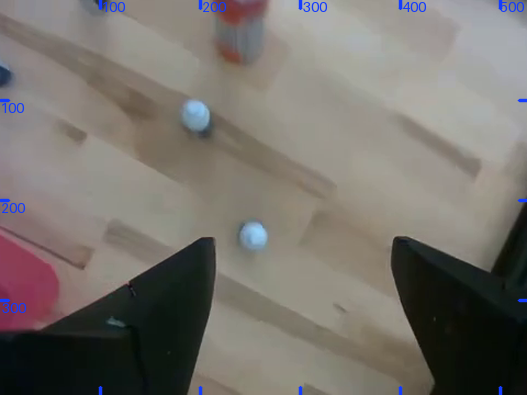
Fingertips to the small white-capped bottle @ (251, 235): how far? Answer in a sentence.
The distance from the fingertips to the small white-capped bottle @ (251, 235) is 15.6 cm.
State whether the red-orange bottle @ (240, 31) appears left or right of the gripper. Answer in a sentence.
To reach the red-orange bottle @ (240, 31), the hand has to go left.
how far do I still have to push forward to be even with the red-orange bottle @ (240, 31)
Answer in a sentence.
Ignoring sideways offset, the red-orange bottle @ (240, 31) is ahead of the fingertips along the approach axis by 15.0 cm.
